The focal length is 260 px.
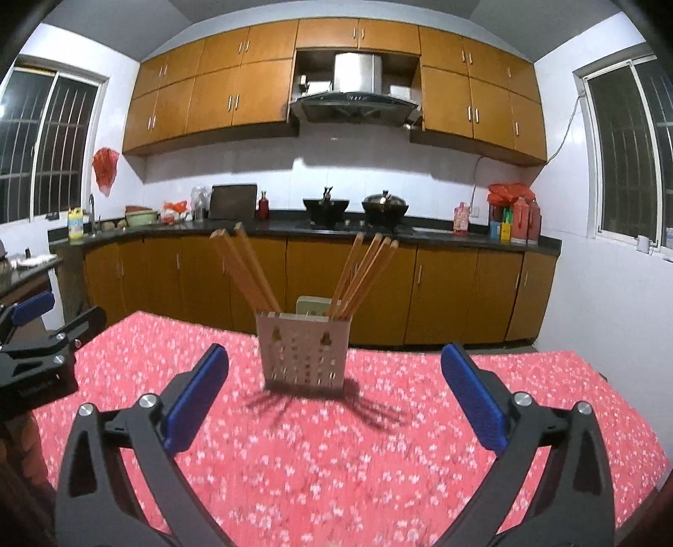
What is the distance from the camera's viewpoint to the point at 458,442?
0.27 metres

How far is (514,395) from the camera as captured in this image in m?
0.06

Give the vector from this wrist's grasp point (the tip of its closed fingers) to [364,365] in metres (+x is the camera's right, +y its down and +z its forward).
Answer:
(0.053, 0.135, 0.339)

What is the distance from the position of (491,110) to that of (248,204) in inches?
80.33

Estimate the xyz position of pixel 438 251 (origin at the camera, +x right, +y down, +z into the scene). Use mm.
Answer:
(608, -136, 1443)

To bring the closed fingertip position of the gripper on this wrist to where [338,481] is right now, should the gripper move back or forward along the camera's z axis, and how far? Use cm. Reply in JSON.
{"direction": "forward", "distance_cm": 9.6}

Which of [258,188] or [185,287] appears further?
[258,188]

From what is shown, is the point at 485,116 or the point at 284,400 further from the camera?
the point at 485,116

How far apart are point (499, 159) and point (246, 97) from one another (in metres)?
2.08

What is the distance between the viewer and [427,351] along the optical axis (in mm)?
1631

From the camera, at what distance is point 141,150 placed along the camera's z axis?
1651 mm

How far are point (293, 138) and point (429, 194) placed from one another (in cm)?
117.0

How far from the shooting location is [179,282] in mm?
1581

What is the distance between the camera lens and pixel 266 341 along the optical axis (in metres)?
0.35

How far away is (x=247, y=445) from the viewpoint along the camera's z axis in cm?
26.3

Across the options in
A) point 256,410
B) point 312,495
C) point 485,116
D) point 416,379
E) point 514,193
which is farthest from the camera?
point 514,193

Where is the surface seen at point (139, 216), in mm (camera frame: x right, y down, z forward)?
(-1690, -500, 1721)

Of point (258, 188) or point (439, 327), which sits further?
point (258, 188)

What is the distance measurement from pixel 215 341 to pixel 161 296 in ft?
5.05

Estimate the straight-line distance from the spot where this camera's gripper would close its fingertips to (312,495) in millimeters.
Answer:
218

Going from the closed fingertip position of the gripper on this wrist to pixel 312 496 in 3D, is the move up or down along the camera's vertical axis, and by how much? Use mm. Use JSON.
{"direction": "down", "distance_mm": 204}

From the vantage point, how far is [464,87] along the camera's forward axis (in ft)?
4.35

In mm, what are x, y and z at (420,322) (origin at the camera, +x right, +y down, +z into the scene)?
(542, 303, 1568)

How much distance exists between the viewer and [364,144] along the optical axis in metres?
1.84

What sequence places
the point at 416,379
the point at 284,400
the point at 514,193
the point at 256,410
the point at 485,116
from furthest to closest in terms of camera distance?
the point at 514,193
the point at 485,116
the point at 416,379
the point at 284,400
the point at 256,410

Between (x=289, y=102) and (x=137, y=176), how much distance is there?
5.609 ft

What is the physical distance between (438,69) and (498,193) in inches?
42.69
